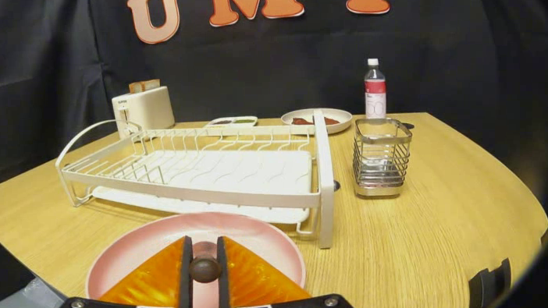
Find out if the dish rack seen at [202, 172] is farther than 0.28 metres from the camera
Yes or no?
yes
